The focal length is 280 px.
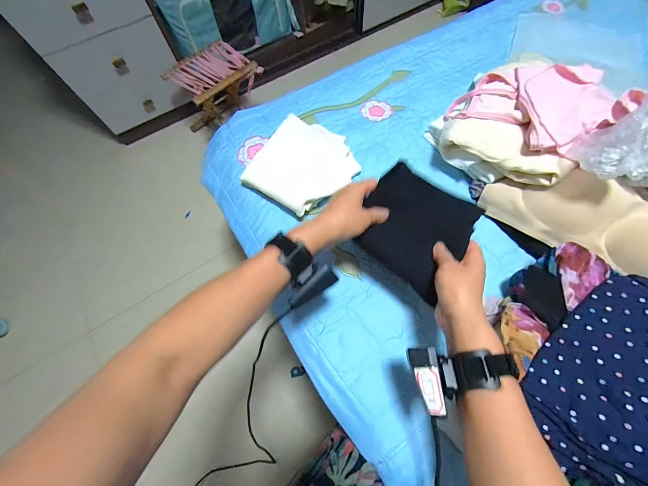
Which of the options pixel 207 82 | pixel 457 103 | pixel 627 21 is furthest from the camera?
pixel 207 82

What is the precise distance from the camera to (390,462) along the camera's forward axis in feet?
1.18

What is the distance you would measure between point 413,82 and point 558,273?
54.0cm

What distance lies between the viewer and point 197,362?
0.26 meters

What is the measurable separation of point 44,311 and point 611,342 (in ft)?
5.59

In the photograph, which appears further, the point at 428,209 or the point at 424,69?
the point at 424,69

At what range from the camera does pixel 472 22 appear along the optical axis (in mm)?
756

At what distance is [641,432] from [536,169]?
13.98 inches

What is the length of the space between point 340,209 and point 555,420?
348mm

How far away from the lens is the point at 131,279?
1.41 m

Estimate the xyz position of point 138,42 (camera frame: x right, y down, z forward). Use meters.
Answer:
(-0.723, -0.781, 1.077)

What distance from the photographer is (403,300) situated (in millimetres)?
451

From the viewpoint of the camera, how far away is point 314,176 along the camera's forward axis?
53.2cm

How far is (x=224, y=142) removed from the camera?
610 mm

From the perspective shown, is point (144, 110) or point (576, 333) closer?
point (576, 333)

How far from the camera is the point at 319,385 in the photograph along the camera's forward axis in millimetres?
416

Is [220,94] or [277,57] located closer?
[220,94]

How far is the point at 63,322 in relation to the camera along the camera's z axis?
1.17 meters

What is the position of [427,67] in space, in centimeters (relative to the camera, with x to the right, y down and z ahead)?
(26.5, -45.0, 70.7)

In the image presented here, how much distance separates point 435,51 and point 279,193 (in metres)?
0.59

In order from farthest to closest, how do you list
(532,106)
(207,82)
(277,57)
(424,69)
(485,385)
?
1. (277,57)
2. (207,82)
3. (424,69)
4. (532,106)
5. (485,385)

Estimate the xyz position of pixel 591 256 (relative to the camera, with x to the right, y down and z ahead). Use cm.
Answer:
(37.4, 1.9, 38.7)

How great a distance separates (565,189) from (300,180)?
1.431ft
